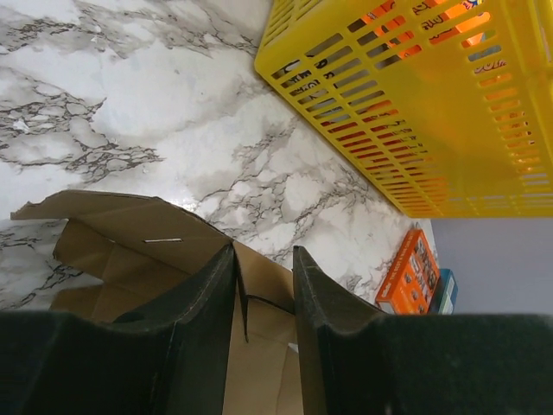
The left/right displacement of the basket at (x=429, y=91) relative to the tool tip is 144 millimetres to the right.
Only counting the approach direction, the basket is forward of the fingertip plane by 201 millimetres.
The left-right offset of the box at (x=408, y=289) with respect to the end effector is 198 millimetres to the right.
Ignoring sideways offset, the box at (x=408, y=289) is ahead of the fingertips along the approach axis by 150 millimetres.
